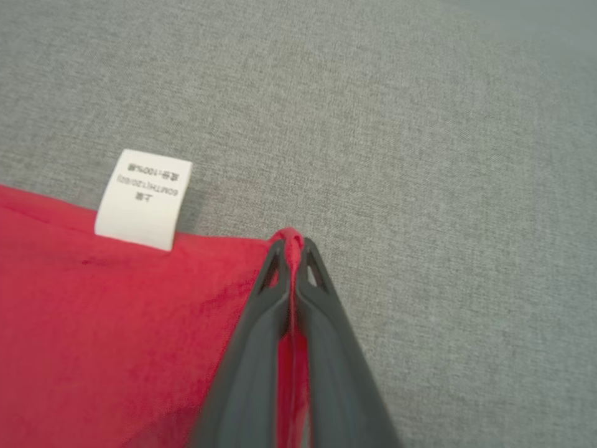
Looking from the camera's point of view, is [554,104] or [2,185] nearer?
[2,185]

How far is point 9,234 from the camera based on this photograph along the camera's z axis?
0.10 metres

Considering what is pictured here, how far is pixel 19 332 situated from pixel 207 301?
63 millimetres

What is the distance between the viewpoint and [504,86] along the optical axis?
6.98 inches

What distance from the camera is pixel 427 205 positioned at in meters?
0.14

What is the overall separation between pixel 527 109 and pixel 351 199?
126mm

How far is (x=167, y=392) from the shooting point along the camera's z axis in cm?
9.8

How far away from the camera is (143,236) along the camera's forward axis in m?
0.11

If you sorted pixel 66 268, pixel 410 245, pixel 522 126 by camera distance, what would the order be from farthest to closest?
pixel 522 126, pixel 410 245, pixel 66 268

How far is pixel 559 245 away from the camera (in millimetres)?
151

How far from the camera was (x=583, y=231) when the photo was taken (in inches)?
6.19

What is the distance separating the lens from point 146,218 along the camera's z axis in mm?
105

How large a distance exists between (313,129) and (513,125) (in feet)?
0.37

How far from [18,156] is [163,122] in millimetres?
58

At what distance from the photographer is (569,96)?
18.8 cm

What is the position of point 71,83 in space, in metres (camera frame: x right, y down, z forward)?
(-0.100, -0.062, 0.126)

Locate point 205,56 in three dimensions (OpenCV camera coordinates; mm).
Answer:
(-45, -81, 144)

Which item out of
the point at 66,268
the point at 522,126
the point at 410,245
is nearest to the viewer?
the point at 66,268

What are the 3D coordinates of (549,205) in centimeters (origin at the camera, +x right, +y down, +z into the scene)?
(12.6, -1.0, 15.7)

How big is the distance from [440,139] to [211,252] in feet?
0.40

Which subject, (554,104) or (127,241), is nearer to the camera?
(127,241)

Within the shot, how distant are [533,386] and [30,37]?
27.1cm
